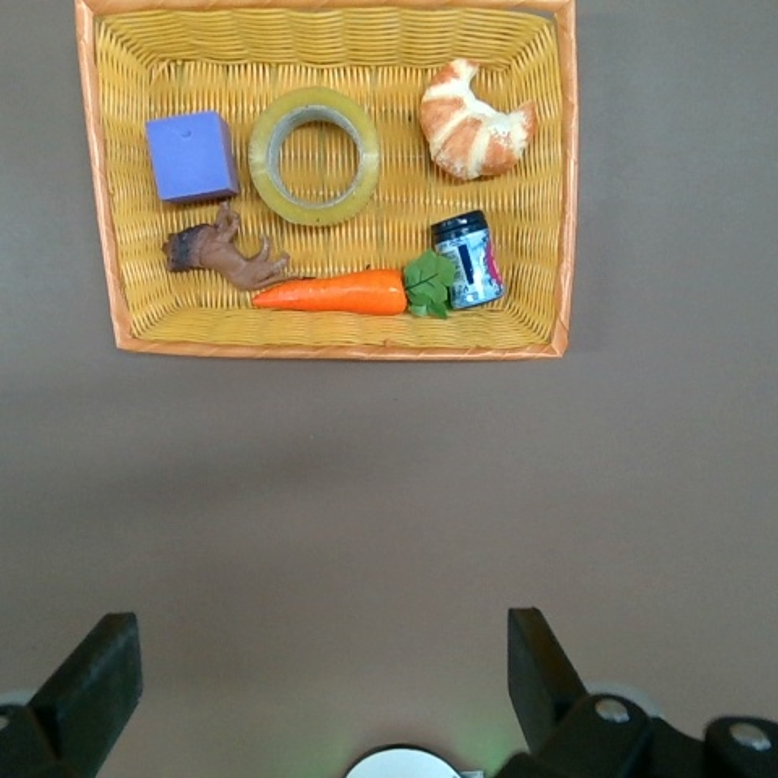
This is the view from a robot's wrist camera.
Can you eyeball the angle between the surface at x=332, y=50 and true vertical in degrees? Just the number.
21
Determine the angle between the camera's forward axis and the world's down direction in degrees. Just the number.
11
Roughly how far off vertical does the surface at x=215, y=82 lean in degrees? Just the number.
86
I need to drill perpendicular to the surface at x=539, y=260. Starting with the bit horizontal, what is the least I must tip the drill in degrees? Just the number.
27
